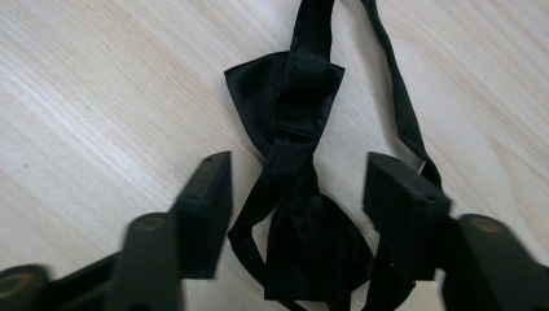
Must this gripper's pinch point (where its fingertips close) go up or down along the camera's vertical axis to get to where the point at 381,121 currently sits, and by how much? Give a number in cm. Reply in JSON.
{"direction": "up", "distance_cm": 2.2}

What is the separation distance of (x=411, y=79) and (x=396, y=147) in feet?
0.105

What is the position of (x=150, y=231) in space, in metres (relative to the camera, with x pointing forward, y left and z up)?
(0.062, 0.027, -0.017)

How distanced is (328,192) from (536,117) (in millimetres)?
109

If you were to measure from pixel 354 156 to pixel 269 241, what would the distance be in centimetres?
5.3

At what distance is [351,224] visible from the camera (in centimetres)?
10.7

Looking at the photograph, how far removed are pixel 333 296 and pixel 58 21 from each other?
160mm

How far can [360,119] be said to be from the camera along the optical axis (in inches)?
5.03

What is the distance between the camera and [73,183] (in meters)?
0.116

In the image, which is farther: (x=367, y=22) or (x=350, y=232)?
(x=367, y=22)

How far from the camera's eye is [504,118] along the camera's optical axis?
0.439 ft

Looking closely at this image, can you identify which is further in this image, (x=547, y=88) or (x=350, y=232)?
(x=547, y=88)

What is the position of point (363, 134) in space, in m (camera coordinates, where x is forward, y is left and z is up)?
(0.128, -0.040, 0.010)

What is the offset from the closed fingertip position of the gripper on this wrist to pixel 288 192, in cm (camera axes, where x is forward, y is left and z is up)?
(-1.9, 0.4, -0.6)

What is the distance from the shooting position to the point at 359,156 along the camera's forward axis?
0.419 ft

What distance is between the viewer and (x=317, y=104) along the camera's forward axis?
98mm

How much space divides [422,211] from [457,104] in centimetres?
8.9

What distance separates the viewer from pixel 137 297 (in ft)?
0.150

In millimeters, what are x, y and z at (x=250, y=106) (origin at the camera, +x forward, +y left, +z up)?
(97, 8, 17)

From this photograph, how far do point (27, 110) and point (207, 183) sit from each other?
95 mm

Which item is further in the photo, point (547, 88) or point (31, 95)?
point (547, 88)

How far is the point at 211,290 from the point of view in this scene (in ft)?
0.399

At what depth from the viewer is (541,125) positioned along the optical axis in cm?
13.6

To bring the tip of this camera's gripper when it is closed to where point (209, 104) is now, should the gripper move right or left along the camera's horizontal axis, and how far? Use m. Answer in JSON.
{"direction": "left", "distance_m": 0.037}

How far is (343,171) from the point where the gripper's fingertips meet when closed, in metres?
0.027
